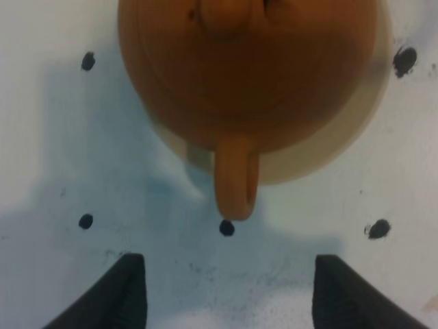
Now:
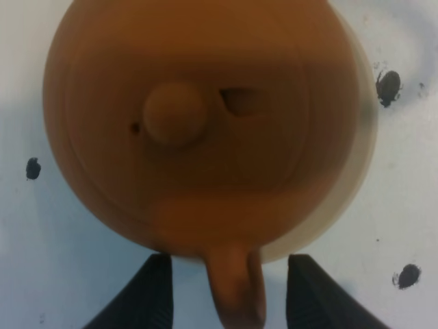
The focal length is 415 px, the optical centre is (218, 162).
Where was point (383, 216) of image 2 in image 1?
[371, 172]
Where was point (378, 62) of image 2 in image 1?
[401, 38]
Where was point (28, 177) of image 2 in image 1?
[83, 67]
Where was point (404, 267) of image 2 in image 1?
[377, 221]
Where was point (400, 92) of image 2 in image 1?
[413, 67]
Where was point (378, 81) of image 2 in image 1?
[398, 54]
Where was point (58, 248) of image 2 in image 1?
[91, 134]
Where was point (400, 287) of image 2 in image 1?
[370, 237]
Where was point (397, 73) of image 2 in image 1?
[415, 50]
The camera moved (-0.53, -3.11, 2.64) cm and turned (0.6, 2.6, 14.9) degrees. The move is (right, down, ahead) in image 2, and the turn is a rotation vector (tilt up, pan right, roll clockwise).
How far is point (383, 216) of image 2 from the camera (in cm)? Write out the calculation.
Same point in image 1: (371, 172)
Lens distortion: small
Corrected for the turn = (371, 172) rotated by (-0.6, -2.6, -14.9) degrees = (348, 139)
Shift in y = 139 - 216 = -77 px
Pixels from centre = 139 - 162 = -23 px
Depth = (focal length * move down - pixels from centre * move ahead) / shift = (415 * (-3.11) - (-23) * 2.64) / (-77) = (-1290.65 - (-60.72)) / (-77) = -1229.93 / (-77) = 16.0 cm
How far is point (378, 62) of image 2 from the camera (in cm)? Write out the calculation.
Same point in image 1: (401, 38)
Lens distortion: small
Corrected for the turn = (401, 38) rotated by (-0.6, -2.6, -14.9) degrees = (342, 5)
Shift in y = 5 - 62 = -57 px
Pixels from centre = 5 - 162 = -157 px
Depth = (focal length * move down - pixels from centre * move ahead) / shift = (415 * (-3.11) - (-157) * 2.64) / (-57) = (-1290.65 - (-414.48)) / (-57) = -876.17 / (-57) = 15.4 cm
